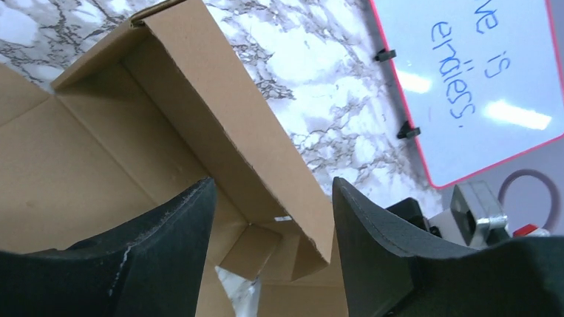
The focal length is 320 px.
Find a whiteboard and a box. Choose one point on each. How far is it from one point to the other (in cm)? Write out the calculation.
Whiteboard: pixel (462, 13), depth ≈ 55.1 cm
Box: pixel (155, 119), depth ≈ 24.2 cm
Offset in the image plane ≈ 45.3 cm
Depth offset = 55.1 - 24.2 = 30.9 cm
Straight-line distance = √(offset in the image plane² + depth offset²) = √(45.3² + 30.9²) = 54.8 cm
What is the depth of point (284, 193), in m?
0.195
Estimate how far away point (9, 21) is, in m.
0.182
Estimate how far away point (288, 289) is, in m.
0.275
